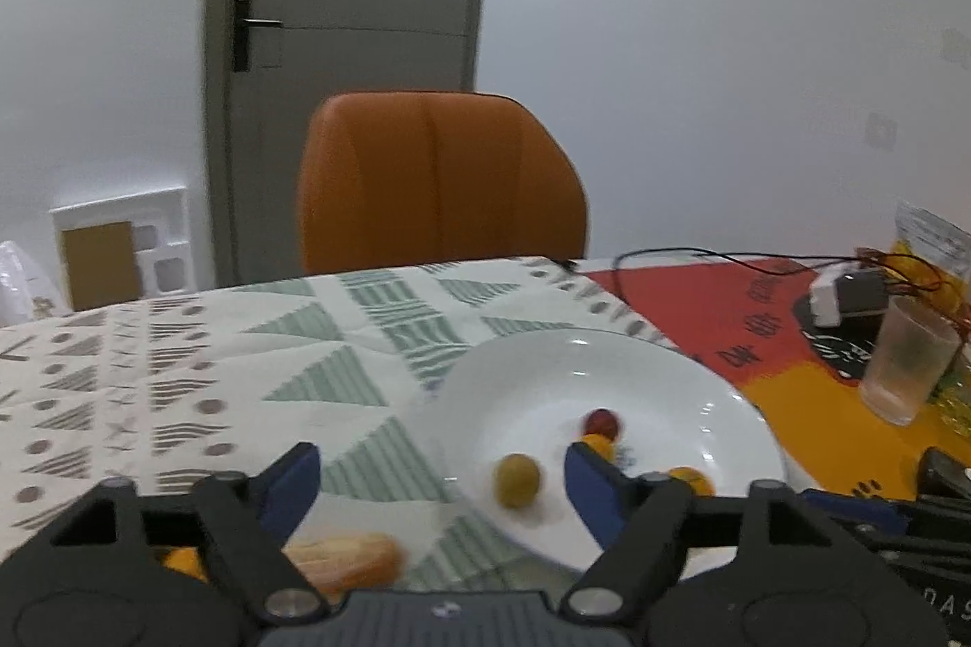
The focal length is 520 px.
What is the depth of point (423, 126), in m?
0.751
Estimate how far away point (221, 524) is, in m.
0.077
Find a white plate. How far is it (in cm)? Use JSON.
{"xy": [520, 392], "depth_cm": 32.6}
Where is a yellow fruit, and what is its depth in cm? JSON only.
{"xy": [517, 471], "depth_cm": 25.3}
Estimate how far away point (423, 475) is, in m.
0.277
